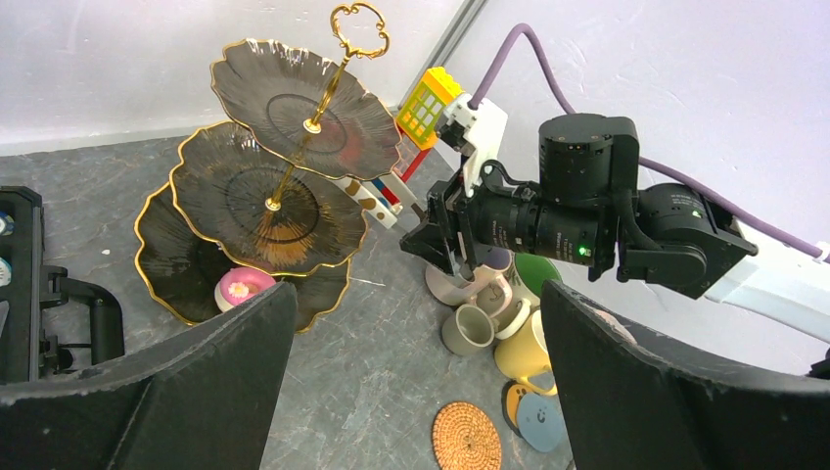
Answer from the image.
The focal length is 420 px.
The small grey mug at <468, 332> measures 8 centimetres across.
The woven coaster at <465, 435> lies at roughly 55 centimetres from the camera.
